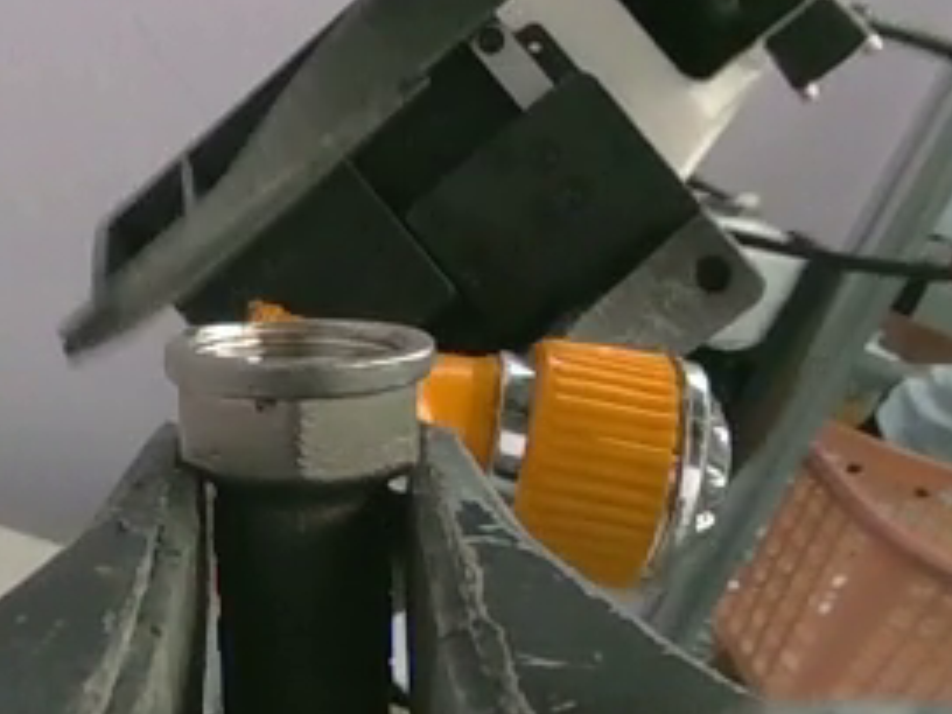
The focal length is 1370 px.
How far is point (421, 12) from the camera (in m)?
0.27
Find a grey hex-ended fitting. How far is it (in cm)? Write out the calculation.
Pixel: (285, 400)
Edges: (180, 400), (414, 400)
Size in the image = 414 - 180 = 234 px
Actual size ~ 2.2 cm
Distance = focal length * actual size / size in the image = 1370 * 2.2 / 234 = 12.9 cm
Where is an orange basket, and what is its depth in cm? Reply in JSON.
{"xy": [904, 575], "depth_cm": 85.7}
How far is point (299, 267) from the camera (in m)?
0.29
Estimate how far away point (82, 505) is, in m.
0.89
